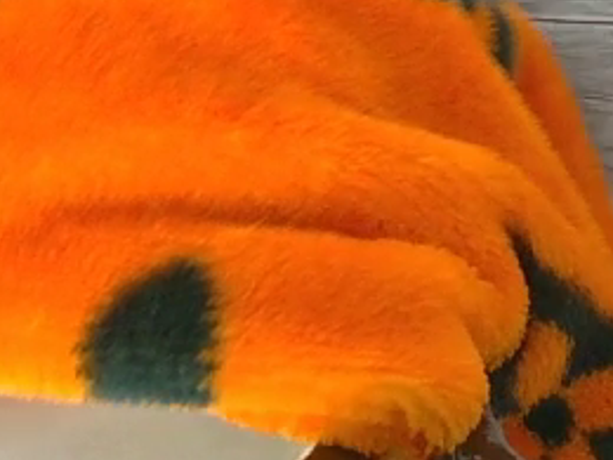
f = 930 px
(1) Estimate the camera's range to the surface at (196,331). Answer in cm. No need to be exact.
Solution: 13 cm
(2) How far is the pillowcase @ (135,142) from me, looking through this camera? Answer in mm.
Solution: 146 mm
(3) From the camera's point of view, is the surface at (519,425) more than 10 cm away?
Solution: yes
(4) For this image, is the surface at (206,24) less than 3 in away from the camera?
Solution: no
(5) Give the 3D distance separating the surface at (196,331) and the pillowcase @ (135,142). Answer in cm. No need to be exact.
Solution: 4 cm
